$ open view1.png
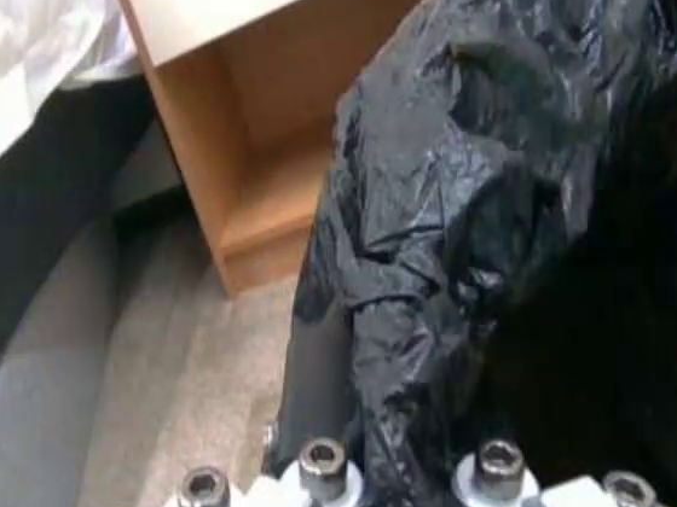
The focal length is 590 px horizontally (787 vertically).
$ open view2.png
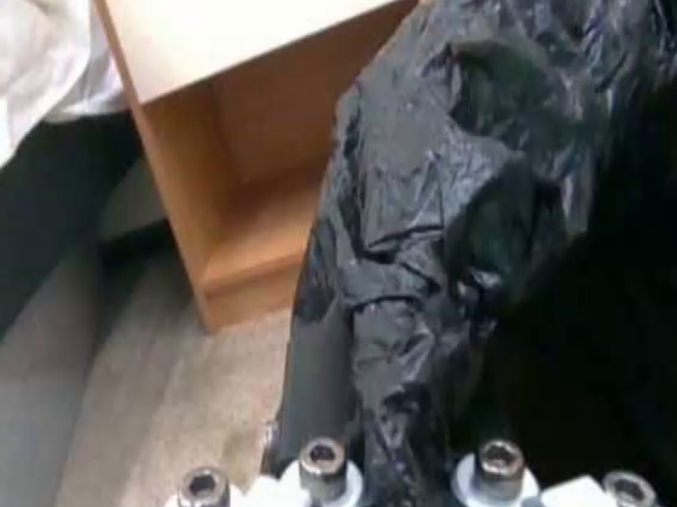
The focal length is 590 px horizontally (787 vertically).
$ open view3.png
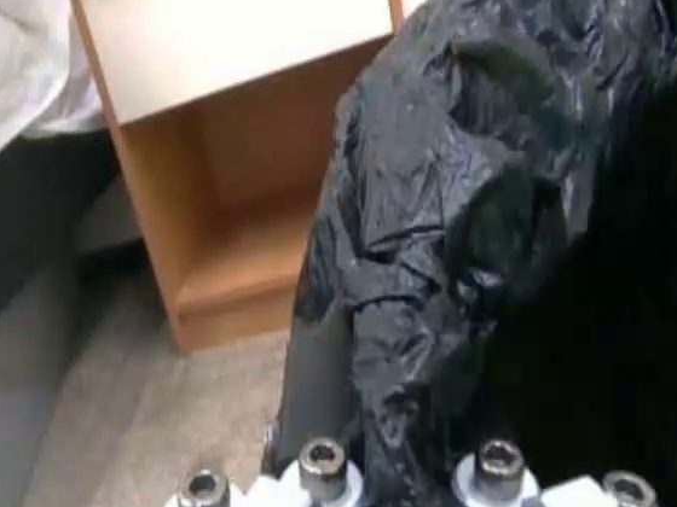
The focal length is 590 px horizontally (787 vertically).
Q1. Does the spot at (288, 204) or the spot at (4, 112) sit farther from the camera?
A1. spot at (288, 204)

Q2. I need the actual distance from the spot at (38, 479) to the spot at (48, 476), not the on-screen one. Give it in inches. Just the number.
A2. 0.6

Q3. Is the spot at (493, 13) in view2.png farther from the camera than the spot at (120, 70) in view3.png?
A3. No

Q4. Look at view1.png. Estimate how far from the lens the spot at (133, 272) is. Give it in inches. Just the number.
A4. 41.0

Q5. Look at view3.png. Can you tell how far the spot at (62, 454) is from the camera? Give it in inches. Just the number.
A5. 29.5

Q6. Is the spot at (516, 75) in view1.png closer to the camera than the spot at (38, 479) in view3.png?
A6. Yes

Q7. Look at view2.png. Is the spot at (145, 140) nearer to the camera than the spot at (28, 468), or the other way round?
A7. spot at (28, 468)

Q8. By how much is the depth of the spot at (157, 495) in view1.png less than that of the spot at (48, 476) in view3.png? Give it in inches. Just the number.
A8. 4.0

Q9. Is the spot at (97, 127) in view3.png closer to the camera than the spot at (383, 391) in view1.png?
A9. No

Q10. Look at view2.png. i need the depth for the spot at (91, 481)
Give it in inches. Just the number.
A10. 27.1

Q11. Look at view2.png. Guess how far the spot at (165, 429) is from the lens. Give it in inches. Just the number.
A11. 28.4

